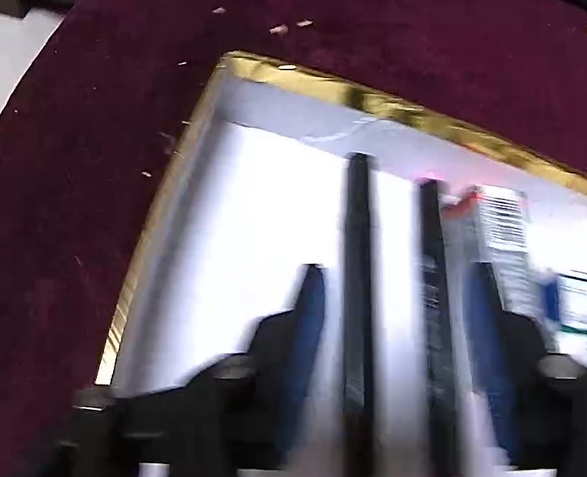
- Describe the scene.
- A white open box or tray with a shiny gold rim rests on a dark maroon cloth scattered with a few pale crumbs. Inside are two long, thin black objects and some small packages toward the right. Dark gripper fingers show blurrily along the bottom.
- For this image, is the camera closer to the spot at pixel x=290, y=77 or not, when compared with the spot at pixel x=30, y=429? True or false?
- false
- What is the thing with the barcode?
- It looks like a small white carton with some red at its end.
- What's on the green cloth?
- The cloth is dark maroon, not green; a white box sits on it.
- Measure how far the spot at pixel x=556, y=178 and the spot at x=438, y=332 are from each other. (in meters)
- ~0.100 m
- Depth check: which is nearer the camera, the gold-rimmed box at x=406, y=106 or the spot at pixel x=376, y=433?
- The spot at pixel x=376, y=433 is nearer the lens.
- how far away is the gold-rimmed box at x=406, y=106 from the spot at pixel x=82, y=256
(in meters)
- ~0.147 m
